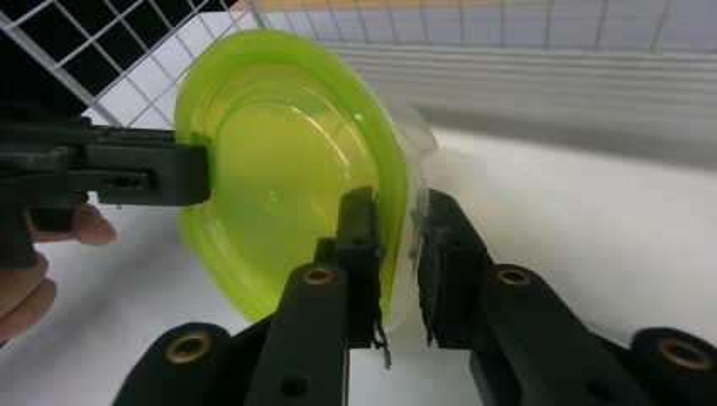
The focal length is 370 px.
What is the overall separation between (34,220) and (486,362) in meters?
0.20

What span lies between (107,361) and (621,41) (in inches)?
13.19

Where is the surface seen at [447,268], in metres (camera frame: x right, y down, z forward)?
(0.018, 0.013, 0.074)

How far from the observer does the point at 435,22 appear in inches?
11.00

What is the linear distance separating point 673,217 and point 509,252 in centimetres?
6.2

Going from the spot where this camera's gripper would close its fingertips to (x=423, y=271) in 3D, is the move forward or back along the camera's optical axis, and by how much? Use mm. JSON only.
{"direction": "back", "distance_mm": 25}

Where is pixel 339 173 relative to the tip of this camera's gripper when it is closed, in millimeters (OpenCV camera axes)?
(-15, -16, 5)

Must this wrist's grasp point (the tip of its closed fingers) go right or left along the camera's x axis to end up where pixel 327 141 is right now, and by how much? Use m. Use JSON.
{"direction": "left", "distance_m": 0.019}

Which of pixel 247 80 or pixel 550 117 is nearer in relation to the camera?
pixel 247 80

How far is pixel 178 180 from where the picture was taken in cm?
12.1

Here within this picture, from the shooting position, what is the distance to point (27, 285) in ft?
0.55

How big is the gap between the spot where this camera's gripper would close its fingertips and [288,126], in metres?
0.05

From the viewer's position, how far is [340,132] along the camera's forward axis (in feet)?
0.37

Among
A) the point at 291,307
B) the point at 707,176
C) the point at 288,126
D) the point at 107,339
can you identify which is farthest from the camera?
the point at 107,339

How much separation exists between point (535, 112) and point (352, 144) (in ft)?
0.42

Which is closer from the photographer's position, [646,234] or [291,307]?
[291,307]

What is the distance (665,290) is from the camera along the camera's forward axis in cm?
12.8

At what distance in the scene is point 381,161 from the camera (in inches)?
3.97

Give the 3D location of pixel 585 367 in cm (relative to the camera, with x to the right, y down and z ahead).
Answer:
(3.0, 2.2, 4.8)

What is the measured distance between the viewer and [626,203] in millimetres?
149

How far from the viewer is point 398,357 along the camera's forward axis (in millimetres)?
156

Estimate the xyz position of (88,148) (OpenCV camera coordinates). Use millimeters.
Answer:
(-94, -19, 127)

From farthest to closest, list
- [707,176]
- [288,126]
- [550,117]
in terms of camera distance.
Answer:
[550,117]
[707,176]
[288,126]

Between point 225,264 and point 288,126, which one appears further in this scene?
point 225,264

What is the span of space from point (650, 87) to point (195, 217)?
0.722 ft

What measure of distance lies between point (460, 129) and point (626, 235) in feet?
0.30

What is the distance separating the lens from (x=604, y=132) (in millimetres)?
172
